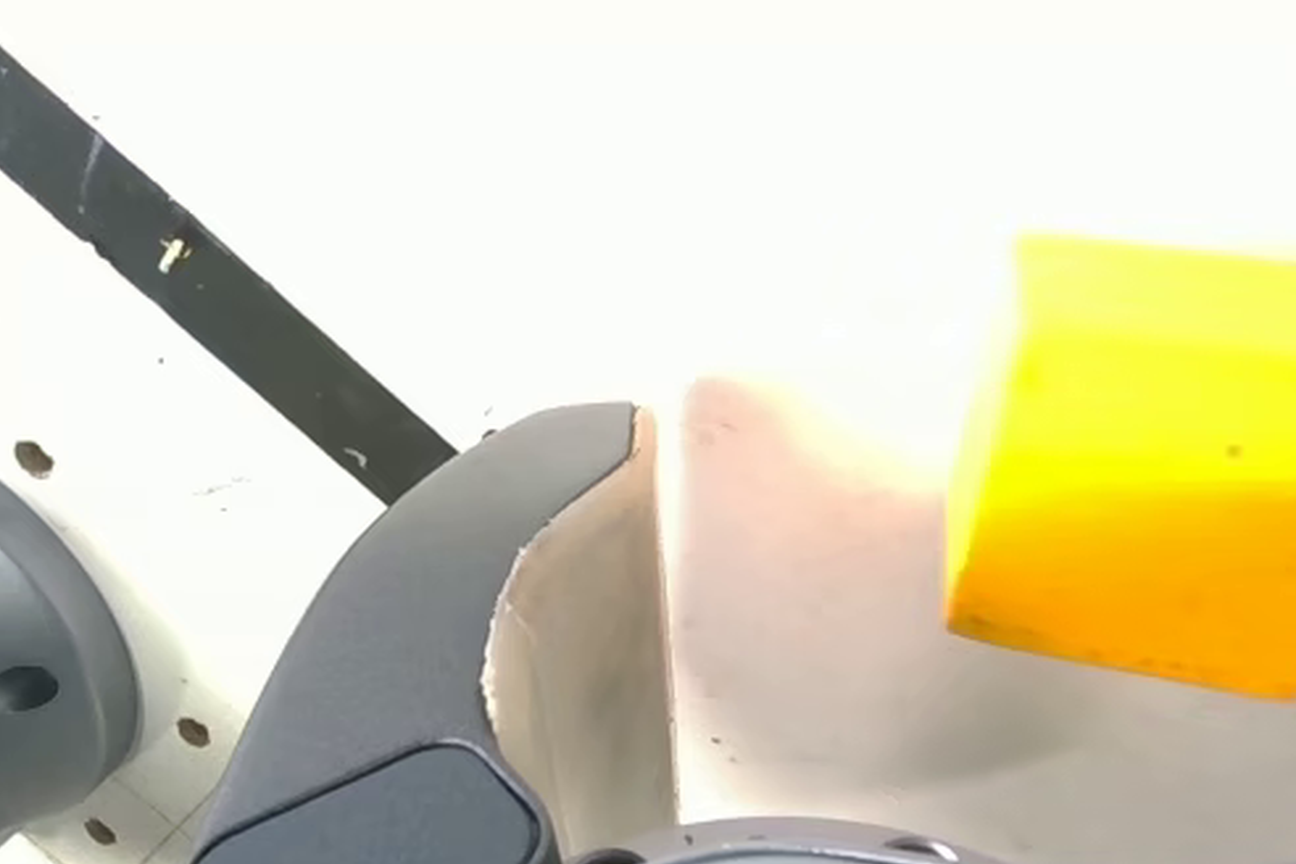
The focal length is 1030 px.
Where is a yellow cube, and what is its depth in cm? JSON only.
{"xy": [1199, 430], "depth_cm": 10.4}
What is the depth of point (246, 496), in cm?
19.6
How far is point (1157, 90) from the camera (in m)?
0.125
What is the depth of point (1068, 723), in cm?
17.0
